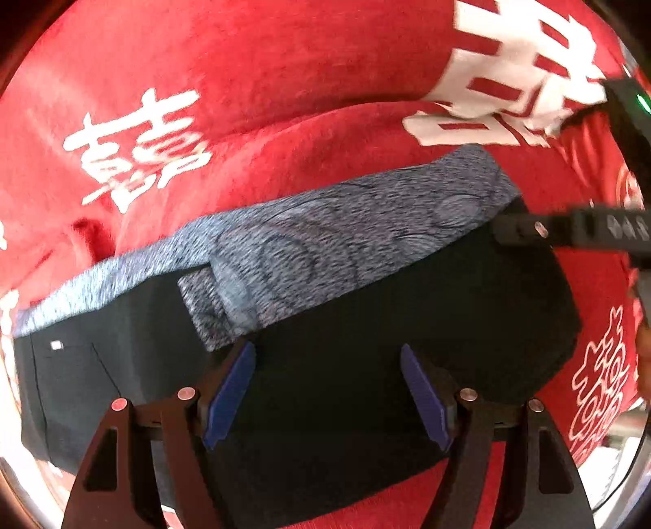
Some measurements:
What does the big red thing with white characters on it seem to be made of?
Soft fabric
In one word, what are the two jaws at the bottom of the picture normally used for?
Gripping
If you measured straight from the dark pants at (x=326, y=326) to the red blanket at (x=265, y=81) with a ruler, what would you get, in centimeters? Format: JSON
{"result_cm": 17.7}
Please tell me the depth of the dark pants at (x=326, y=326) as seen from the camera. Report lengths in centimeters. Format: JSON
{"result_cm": 13.3}
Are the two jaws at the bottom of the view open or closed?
Open
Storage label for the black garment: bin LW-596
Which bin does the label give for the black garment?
The label says the black garment goes in bin LW-596.
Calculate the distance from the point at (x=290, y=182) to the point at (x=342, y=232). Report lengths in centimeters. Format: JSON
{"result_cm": 7.6}
